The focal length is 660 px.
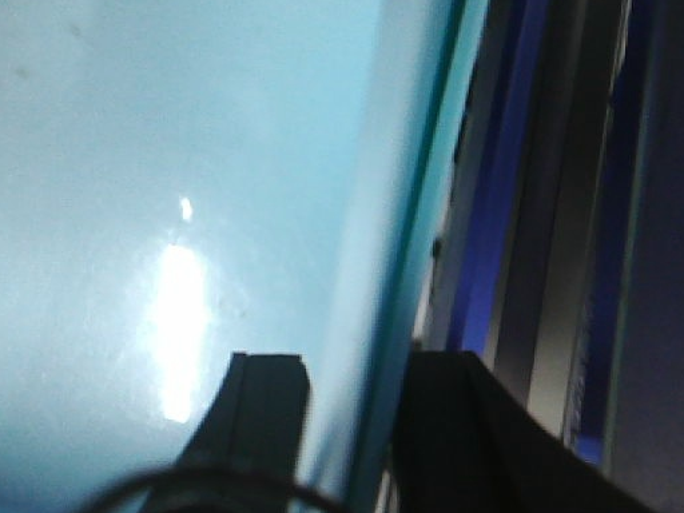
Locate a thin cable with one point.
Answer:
(225, 476)

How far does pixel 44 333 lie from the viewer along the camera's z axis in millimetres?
203

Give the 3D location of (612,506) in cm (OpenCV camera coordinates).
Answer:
(2.9, 2.7, 7.2)

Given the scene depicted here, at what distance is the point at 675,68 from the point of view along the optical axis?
20.9cm

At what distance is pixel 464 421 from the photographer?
9.3cm

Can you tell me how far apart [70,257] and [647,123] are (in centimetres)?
18.4

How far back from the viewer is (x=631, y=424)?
18.9 centimetres

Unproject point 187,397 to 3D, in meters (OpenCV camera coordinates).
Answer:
(-0.047, 0.043, 0.204)

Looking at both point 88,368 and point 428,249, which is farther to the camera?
point 88,368

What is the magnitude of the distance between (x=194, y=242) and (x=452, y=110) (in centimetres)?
11.3

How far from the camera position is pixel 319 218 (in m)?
0.20

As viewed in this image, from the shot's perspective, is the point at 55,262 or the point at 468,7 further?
the point at 55,262

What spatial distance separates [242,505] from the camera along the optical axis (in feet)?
0.25

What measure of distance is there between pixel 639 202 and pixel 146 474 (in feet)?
0.56

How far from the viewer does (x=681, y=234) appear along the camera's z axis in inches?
7.82

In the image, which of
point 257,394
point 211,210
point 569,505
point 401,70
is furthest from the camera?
point 211,210

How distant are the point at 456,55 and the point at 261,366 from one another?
0.06 meters

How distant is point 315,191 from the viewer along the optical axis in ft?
0.67
